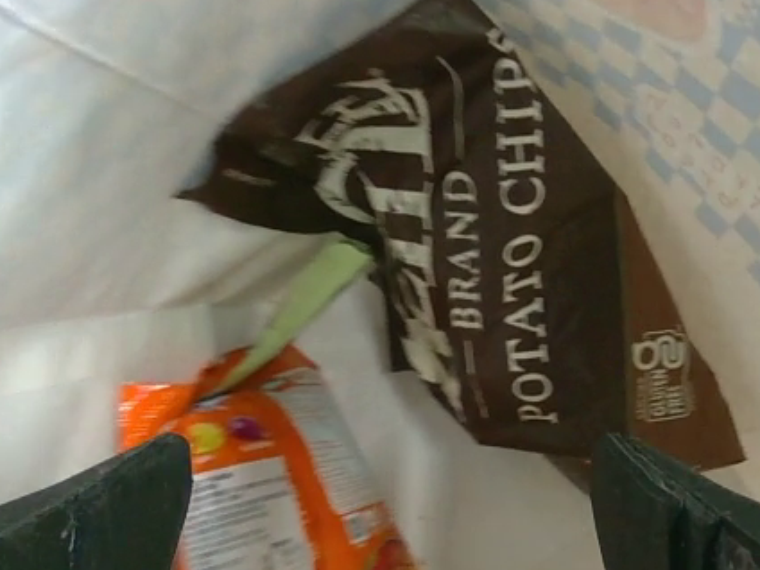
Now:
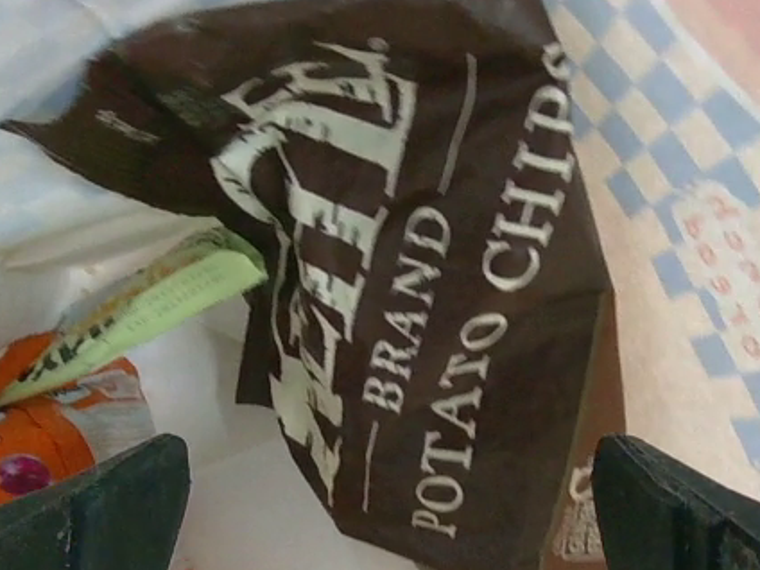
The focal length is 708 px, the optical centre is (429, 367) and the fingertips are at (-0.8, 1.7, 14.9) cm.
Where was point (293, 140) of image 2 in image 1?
[362, 156]
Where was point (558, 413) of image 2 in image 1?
[605, 301]
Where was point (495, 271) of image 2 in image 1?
[513, 202]
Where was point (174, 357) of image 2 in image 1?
[345, 351]
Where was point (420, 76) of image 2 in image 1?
[425, 79]
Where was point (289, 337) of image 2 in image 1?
[406, 304]
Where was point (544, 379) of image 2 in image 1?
[585, 277]
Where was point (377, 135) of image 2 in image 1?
[410, 133]
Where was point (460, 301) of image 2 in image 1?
[497, 232]
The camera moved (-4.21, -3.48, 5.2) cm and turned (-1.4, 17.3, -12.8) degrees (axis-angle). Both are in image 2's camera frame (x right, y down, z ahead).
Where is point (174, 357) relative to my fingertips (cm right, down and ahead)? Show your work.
Same point in image 1: (345, 351)
Lens distortion: small
Corrected for the turn = (345, 351) rotated by (1.4, -17.3, 12.8) degrees = (123, 286)
Parallax in y = 286 − 357 = -71 px
Pixels from centre = 286 − 367 = -81 px
Depth = (focal length × move down − pixels from centre × move ahead) ÷ parallax = (708 × (-3.48) − (-81) × 5.2) ÷ (-71) = (-2463.84 − (-421.2)) ÷ (-71) = -2042.64 ÷ (-71) = 28.8 cm
Right of the camera = (x − centre x) × depth ÷ focal length = (174 − 429) × 28.8 ÷ 708 = -10.4 cm
Down from the camera = (y − centre y) × depth ÷ focal length = (357 − 367) × 28.8 ÷ 708 = -0.4 cm
From the fingertips = (right, down, depth) − fingertips = (-10.4, -0.4, 28.8) − (-0.8, 1.7, 14.9) = (-9.6, -2.1, 13.9) cm
Between the fingers? no
